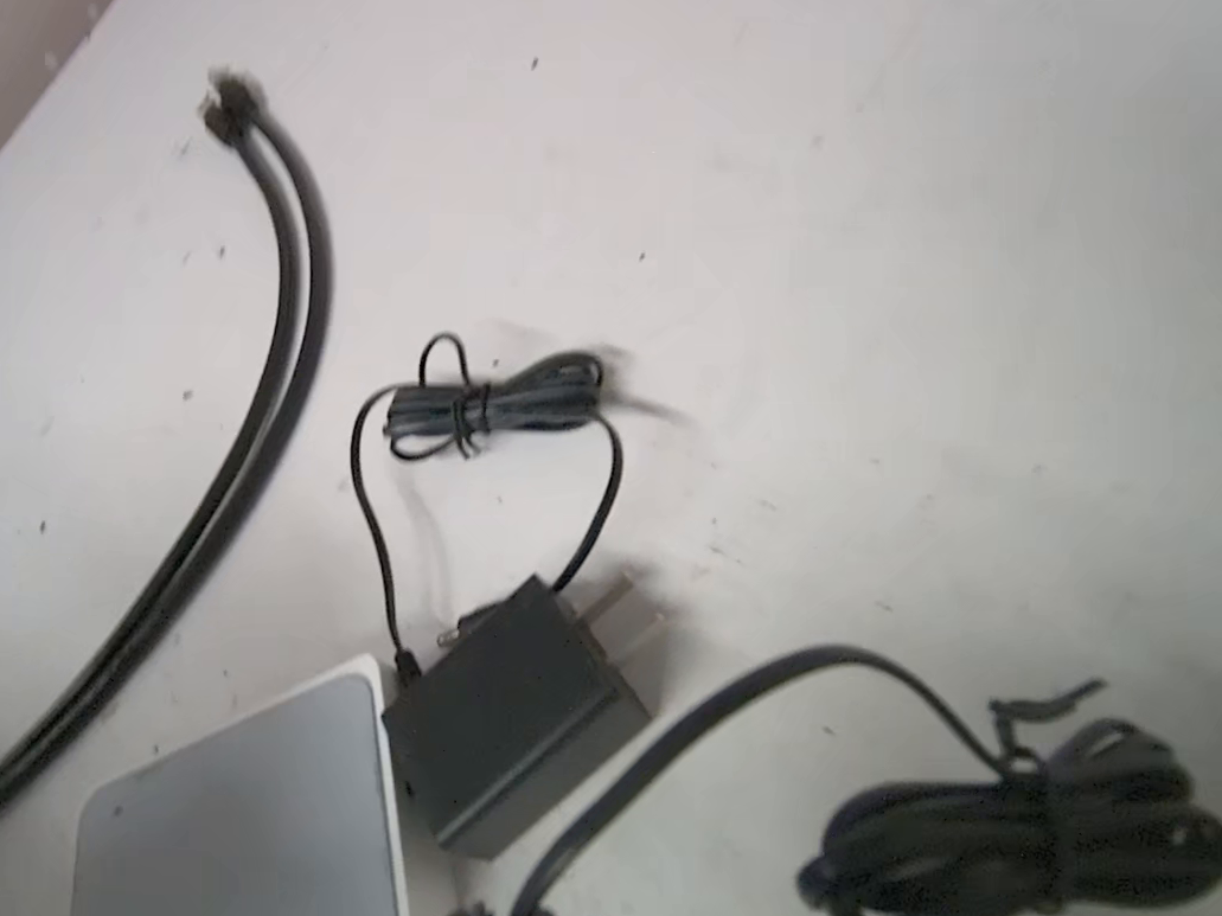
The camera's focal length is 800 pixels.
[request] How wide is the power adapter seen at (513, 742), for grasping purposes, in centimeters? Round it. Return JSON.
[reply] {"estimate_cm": 5}
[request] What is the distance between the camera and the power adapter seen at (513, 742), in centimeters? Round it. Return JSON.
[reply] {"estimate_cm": 17}
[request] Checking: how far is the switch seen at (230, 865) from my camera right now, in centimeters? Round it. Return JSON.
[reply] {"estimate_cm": 19}
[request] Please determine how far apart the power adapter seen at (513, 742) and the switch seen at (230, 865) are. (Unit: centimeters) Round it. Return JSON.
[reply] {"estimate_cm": 8}
